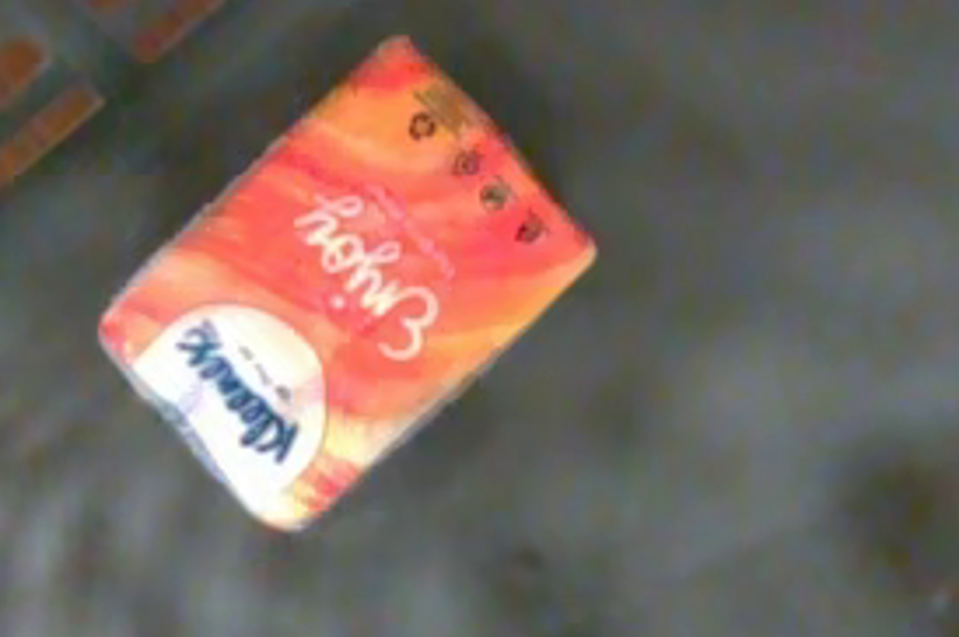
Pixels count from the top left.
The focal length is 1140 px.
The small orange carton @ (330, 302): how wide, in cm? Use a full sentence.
The width across the small orange carton @ (330, 302) works out to 5.1 cm.
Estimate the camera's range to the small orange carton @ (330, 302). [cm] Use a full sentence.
In this image, the depth of the small orange carton @ (330, 302) is roughly 19.0 cm.
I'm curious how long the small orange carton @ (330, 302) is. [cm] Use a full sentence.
The length of the small orange carton @ (330, 302) is about 7.4 cm.
